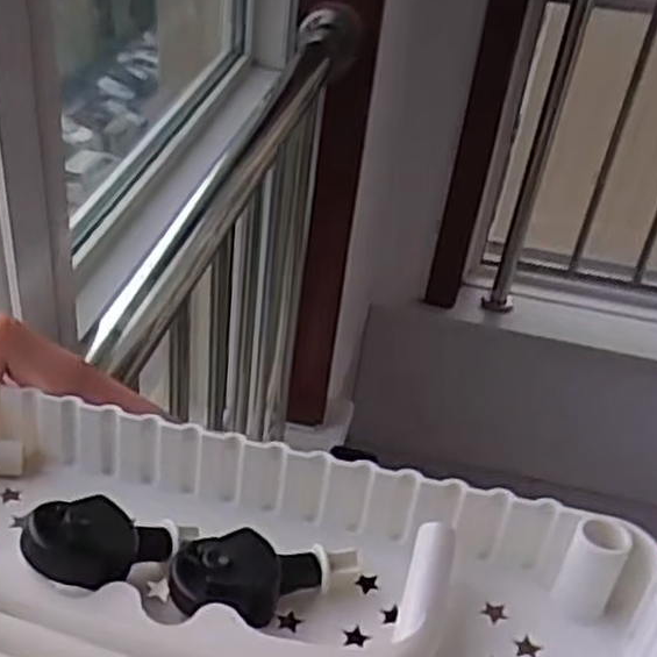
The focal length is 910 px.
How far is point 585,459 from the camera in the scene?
2136 millimetres

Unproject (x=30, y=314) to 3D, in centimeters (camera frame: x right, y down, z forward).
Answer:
(-21.5, -0.9, 64.1)

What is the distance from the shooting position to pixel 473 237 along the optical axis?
7.425 ft

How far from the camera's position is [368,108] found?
6.051ft

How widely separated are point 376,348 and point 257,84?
910mm

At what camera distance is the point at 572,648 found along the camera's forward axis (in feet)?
0.955

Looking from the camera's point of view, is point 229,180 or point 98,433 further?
point 229,180

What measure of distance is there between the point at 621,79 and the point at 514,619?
1.978m

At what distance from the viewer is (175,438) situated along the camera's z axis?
315 mm

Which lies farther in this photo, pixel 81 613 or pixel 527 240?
pixel 527 240

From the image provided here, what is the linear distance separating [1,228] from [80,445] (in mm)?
296

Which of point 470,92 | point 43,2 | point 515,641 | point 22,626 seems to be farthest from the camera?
point 470,92

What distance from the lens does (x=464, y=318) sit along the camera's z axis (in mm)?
2100

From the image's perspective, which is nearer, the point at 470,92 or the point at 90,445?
the point at 90,445

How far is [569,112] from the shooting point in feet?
7.065

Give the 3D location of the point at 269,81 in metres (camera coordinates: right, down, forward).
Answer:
(-0.080, -0.309, 1.197)

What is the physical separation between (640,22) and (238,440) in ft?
6.055

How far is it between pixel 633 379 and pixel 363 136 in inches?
31.51

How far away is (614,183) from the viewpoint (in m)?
2.111

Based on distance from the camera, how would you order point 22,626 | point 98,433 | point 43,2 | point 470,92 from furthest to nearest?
point 470,92, point 43,2, point 98,433, point 22,626

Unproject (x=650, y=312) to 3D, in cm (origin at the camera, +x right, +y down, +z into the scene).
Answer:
(71.1, -2.7, 213.7)

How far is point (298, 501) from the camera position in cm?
31.8

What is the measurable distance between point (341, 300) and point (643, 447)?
0.758 meters
